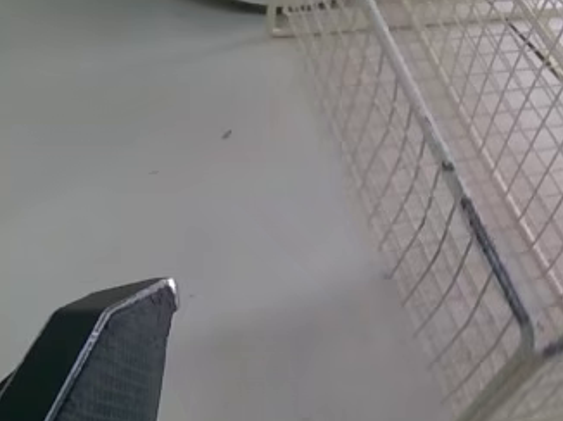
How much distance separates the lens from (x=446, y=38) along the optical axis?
39.2 cm

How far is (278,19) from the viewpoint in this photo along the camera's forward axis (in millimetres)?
380

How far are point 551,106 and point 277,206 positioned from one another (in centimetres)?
16.8

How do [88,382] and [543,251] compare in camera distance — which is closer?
[88,382]

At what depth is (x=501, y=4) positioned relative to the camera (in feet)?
1.35

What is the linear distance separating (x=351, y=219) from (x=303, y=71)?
9.9 cm

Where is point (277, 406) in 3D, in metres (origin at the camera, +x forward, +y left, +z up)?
(0.247, 0.001, -0.073)

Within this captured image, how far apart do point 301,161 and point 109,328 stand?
0.25m

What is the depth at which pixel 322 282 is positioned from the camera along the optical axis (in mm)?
282

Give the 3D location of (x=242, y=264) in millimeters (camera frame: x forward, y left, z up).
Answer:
(286, 16, -23)

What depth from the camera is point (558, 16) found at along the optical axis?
0.41m

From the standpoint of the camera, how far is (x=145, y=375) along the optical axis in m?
0.09

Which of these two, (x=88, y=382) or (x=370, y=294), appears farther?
(x=370, y=294)

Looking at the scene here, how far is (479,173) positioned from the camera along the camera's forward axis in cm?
32.8

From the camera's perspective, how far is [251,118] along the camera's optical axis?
34.0 centimetres

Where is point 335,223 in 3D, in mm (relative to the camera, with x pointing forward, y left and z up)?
(302, -25, -6)

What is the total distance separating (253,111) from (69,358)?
0.916 feet

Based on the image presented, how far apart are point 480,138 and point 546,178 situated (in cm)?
3.9

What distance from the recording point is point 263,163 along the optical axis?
12.70 inches

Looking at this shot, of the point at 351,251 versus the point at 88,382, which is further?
the point at 351,251

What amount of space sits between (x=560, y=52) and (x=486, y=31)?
45 millimetres
